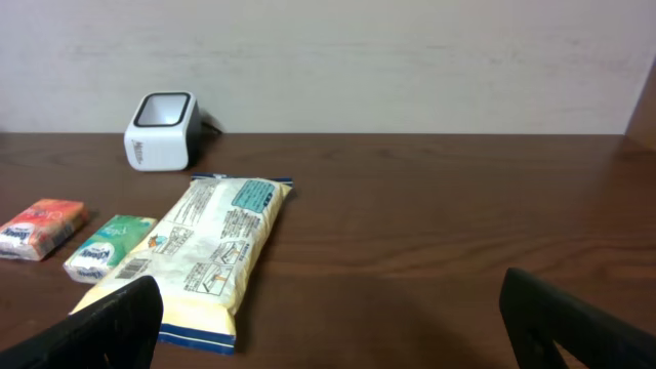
State the distance between the gripper fingertips and the long white snack bag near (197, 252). Answer in a sentence.
=> The long white snack bag sits 22.7 cm from the gripper's fingertips.
How far in the gripper's pointing direction does the red-orange packet lie beyond the fingertips? Answer in a sentence.
=> The fingertips would draw level with the red-orange packet after a forward move of 20.2 cm.
Sideways distance, fingertips to the red-orange packet? Answer in a sentence.
=> The left-right offset of the red-orange packet with respect to the end effector is 29.0 cm left.
